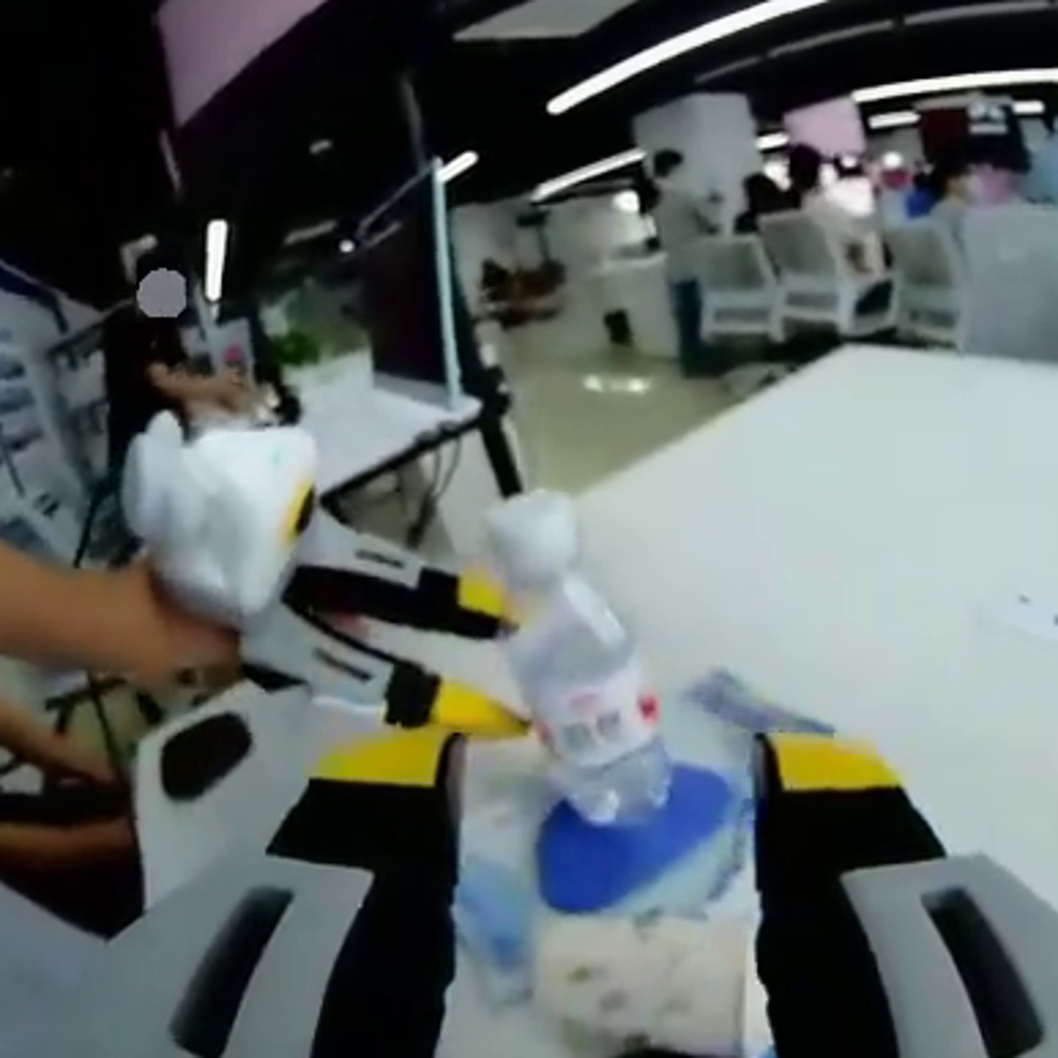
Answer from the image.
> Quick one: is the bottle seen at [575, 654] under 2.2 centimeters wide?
nope
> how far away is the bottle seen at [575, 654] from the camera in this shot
21.0 centimeters
